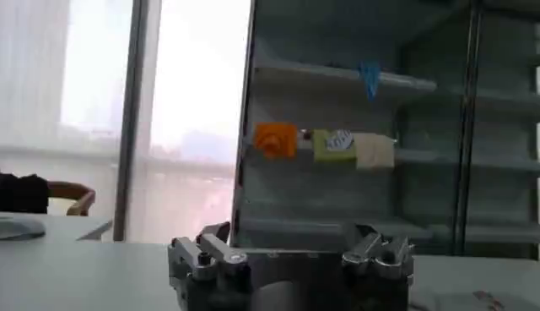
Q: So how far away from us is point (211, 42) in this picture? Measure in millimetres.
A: ~1738 mm.
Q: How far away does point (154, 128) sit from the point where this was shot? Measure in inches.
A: ~67.7 in.
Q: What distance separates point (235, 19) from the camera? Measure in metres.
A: ~1.750 m.
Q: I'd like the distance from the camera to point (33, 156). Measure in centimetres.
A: ~166.9 cm.
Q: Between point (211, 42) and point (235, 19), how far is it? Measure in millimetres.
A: ~217 mm.
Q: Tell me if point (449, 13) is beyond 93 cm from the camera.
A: Yep.
